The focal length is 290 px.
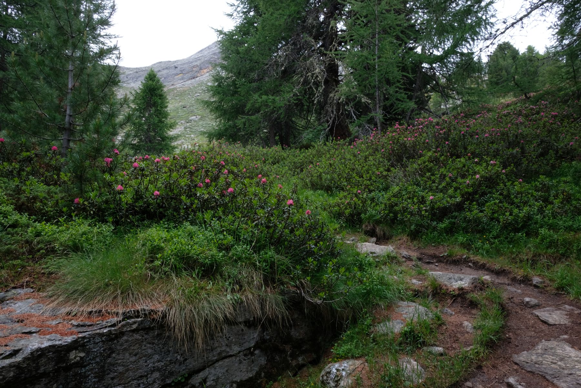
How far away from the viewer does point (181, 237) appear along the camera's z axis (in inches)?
124

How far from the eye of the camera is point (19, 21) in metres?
8.95

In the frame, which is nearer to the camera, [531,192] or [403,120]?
[531,192]

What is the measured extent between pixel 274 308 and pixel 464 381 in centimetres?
174

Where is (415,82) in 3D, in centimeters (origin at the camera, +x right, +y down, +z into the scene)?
(511, -454, 1165)

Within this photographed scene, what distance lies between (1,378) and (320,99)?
38.4 feet

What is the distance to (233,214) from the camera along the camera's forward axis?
3.70 m

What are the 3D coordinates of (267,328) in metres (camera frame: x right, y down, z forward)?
(-0.23, 1.38, 2.93)

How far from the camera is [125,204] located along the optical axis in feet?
11.6

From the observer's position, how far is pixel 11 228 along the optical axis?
9.91 feet

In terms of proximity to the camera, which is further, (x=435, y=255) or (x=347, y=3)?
(x=347, y=3)

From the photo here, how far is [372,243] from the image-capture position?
16.4 ft

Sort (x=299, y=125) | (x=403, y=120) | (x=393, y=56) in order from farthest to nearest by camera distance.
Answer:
(x=299, y=125), (x=403, y=120), (x=393, y=56)

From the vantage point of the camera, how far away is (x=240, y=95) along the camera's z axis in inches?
550

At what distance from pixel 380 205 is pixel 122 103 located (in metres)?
4.67

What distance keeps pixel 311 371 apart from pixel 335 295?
2.59ft

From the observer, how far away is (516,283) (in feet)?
12.3

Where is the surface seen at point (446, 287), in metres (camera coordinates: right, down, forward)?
(1.96, 1.18, 3.60)

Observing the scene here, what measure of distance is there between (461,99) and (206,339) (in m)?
11.7

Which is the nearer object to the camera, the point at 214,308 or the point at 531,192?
the point at 214,308

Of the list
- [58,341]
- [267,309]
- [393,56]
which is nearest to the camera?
[58,341]

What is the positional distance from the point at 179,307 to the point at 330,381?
1524 mm

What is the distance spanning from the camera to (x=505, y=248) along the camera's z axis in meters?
4.34
